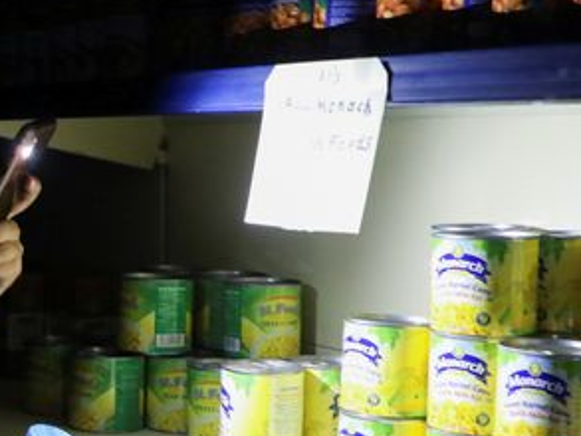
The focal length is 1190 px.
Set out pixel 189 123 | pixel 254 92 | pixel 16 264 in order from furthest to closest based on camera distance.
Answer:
1. pixel 189 123
2. pixel 16 264
3. pixel 254 92

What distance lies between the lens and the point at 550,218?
173cm

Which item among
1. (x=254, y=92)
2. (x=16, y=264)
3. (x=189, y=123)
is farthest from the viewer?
(x=189, y=123)

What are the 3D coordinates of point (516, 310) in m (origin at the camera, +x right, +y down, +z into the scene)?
(0.26, 0.11, 1.40)

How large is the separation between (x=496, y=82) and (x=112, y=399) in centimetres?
103

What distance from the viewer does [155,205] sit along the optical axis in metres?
2.49

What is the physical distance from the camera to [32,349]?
203 centimetres

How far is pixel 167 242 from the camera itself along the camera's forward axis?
2.49 meters

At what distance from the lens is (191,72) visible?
142 cm

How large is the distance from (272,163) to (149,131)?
112 centimetres

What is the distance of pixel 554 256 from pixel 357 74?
15.4 inches

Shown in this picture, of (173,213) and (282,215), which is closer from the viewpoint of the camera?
(282,215)

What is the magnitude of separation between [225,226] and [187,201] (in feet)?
0.47

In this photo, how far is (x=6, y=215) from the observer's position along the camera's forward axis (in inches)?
71.2

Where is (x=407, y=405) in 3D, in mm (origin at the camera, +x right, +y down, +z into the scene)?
(141, 228, 1466)

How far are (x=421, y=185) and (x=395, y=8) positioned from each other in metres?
0.64

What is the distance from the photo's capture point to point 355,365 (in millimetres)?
1484

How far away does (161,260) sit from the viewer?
2506mm

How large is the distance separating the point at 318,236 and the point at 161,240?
0.52m

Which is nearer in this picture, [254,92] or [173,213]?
[254,92]

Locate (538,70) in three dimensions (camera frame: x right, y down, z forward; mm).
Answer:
(202, -121, 1026)

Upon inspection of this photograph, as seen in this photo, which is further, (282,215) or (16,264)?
(16,264)

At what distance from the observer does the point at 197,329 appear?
80.5 inches
